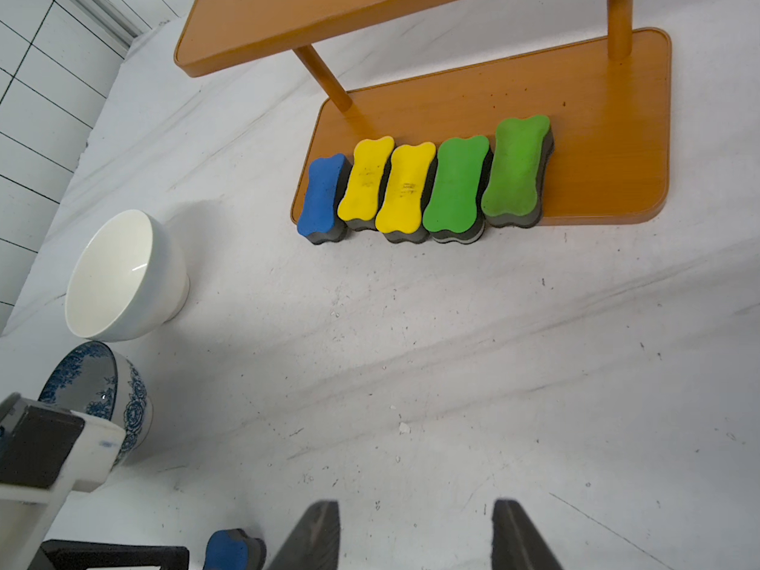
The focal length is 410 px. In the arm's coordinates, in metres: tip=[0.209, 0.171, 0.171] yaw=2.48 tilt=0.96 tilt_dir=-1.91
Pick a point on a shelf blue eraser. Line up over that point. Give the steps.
Shelf blue eraser: pixel (322, 195)
Going straight down, the gripper lands at: (530, 504)
Offset right in the image ~ -0.140 m
Offset up in the image ~ 0.212 m
Image right, in the arm's axes = (cos(yaw), sin(yaw)) = (cos(2.48), sin(2.48)) = (-0.789, 0.614)
Image up, in the arm's axes = (-sin(yaw), cos(yaw)) = (-0.614, -0.789)
Move = offset right * image right + offset up * image up = -0.140 * (-0.789, 0.614) + 0.212 * (-0.614, -0.789) = (-0.020, -0.253) m
New position = tip + move = (0.209, 0.171) + (-0.020, -0.253) = (0.189, -0.082) m
Distance to move = sqrt((-0.020)**2 + (-0.253)**2) = 0.254 m
Lined up before moving (within 0.02 m)? 0.254 >= 0.02, so no
